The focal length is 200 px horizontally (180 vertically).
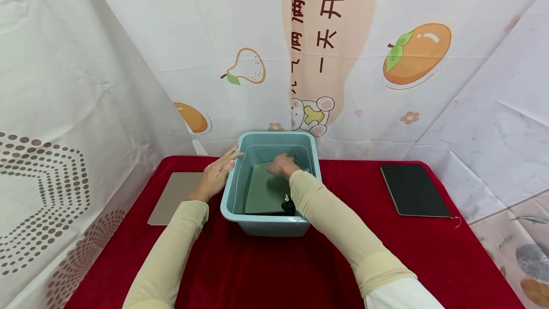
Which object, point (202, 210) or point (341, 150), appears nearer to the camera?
point (202, 210)

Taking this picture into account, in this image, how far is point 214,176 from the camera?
19.99 inches

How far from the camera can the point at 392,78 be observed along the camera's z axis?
20.08 inches

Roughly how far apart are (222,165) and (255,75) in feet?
0.88

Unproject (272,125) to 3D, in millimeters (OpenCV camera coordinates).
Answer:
(-15, -102, 624)

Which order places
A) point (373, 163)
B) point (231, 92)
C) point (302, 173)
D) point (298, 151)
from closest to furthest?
point (302, 173) → point (231, 92) → point (298, 151) → point (373, 163)

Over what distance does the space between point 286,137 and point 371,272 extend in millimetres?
429

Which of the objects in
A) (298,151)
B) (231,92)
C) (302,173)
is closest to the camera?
(302,173)

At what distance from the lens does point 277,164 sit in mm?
500

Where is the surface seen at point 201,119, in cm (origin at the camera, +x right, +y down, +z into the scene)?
(-23.7, -12.3, 62.6)

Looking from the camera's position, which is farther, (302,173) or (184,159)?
(184,159)

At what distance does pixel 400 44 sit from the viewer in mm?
449

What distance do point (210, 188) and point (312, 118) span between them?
1.225 feet

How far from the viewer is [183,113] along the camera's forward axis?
23.87 inches

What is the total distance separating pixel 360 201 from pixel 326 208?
314mm

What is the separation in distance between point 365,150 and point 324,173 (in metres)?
0.17

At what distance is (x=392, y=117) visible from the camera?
59.8cm

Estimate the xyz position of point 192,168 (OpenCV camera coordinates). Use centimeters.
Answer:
(-32.7, 5.7, 76.5)

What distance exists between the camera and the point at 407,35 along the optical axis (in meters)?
0.44

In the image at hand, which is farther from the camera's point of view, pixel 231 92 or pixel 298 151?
pixel 298 151

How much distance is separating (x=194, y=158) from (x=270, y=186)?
0.37 m

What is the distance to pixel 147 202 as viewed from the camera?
0.62 metres

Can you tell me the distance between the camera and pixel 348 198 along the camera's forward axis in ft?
2.07
